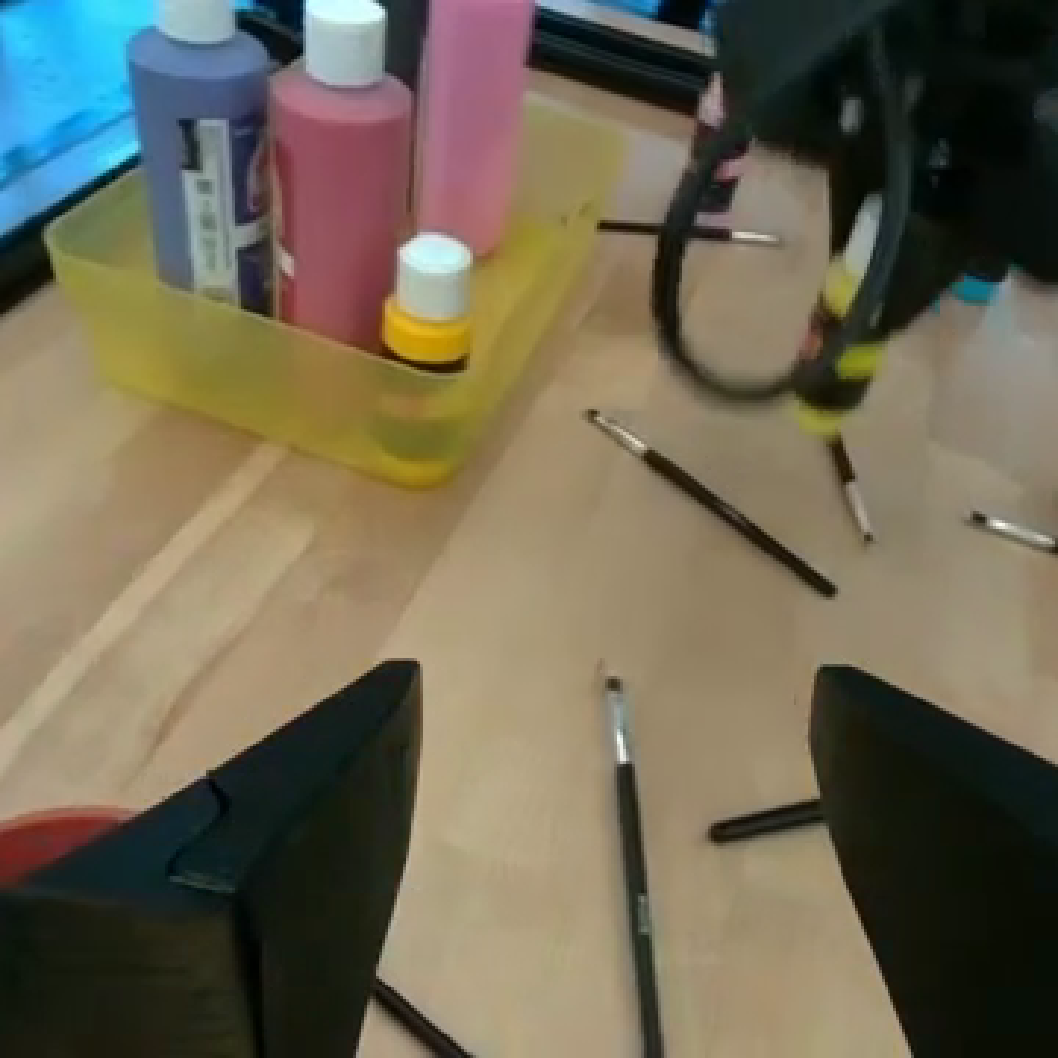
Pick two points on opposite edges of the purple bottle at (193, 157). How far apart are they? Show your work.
Actual size ≈ 4.5 cm
Edges: (143, 158), (266, 156)
Size in the image = sqrt((266 - 143)^2 + (158 - 156)^2) = 123 px
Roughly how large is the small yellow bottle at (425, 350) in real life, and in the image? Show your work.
Actual size ≈ 10.3 cm
Edges: (418, 486), (432, 234)
Size in the image = sqrt((432 - 418)^2 + (486 - 234)^2) = 252 px
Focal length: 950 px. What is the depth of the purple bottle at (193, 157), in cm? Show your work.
Distance = focal length * actual size / size in the image = 950 * 4.5 / 123 = 34.8 cm
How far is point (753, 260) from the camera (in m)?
0.576
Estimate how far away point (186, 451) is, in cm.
39.5
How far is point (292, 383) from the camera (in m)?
0.372
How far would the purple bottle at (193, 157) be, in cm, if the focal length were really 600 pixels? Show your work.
Distance = focal length * actual size / size in the image = 600 * 4.5 / 123 = 22.0 cm
